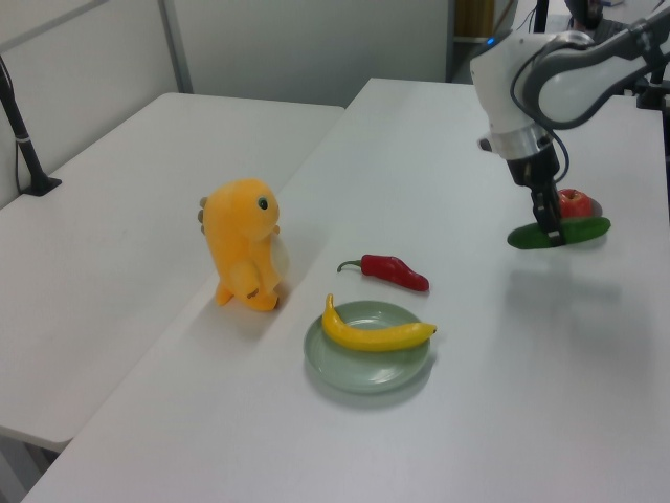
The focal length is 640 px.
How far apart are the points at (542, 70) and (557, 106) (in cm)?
5.1
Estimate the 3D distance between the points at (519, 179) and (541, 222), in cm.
7.7
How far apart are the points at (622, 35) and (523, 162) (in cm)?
24.7
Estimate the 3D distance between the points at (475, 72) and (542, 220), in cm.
25.7
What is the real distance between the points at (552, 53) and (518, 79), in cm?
7.2
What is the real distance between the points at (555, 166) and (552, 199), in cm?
5.7
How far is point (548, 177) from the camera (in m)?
1.01
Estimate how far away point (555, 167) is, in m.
1.01
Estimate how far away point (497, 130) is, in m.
0.99
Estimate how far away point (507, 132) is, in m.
0.98
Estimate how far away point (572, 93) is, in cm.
82.9
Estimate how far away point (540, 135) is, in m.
0.97
